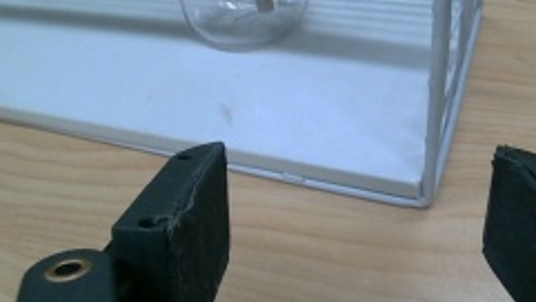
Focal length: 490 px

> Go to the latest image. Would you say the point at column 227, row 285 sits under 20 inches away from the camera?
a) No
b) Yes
b
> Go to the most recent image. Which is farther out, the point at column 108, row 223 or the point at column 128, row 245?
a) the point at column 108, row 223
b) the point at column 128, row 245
a
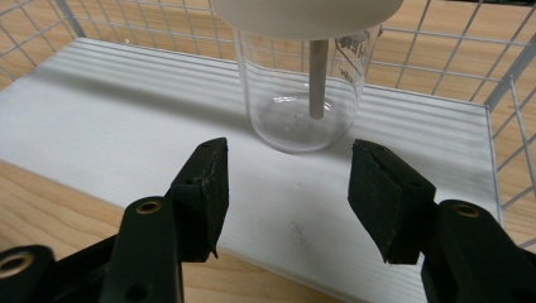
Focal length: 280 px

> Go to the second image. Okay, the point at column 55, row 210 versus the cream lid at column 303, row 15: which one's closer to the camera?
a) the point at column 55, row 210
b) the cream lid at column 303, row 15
b
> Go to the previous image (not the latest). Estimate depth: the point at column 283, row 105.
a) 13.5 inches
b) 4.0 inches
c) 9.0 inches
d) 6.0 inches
c
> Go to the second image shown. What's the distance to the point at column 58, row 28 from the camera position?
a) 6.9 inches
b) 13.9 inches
b
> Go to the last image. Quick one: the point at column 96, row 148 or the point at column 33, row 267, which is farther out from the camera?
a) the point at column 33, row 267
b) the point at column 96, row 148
b
